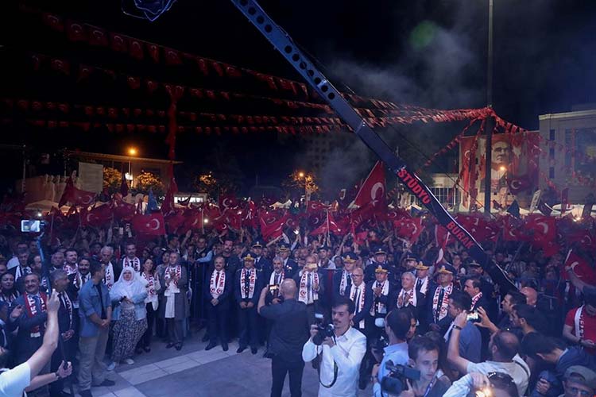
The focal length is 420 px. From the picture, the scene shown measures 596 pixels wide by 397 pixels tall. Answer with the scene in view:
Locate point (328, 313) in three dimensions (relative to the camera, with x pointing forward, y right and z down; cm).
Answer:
(779, 56, 211)

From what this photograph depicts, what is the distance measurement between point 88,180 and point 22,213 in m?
22.9

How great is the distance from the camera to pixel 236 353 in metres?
7.60

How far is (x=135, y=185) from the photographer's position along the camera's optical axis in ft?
154

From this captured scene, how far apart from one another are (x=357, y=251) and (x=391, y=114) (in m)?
5.04

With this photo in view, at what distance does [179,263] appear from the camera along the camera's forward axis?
812 centimetres

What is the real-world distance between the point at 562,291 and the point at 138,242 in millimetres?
9606

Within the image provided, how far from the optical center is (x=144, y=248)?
10.1 meters

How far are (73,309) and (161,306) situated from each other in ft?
7.59

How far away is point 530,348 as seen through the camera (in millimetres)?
3801

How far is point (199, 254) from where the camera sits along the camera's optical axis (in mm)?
9922

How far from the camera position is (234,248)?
9.20m

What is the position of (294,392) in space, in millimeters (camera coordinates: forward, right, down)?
(5160, -44, 2369)

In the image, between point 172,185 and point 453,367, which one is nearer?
point 453,367

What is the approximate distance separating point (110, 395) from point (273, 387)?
102 inches

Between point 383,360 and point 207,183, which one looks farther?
point 207,183

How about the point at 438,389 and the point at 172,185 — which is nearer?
the point at 438,389

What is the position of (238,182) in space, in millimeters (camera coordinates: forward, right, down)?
(44906, -6367, -1729)

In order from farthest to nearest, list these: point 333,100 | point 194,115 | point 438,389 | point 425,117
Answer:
1. point 425,117
2. point 194,115
3. point 333,100
4. point 438,389

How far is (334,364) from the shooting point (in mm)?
4031

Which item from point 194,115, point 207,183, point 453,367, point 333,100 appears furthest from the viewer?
point 207,183

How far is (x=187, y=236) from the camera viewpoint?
484 inches

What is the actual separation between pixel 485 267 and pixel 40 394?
6.37 m
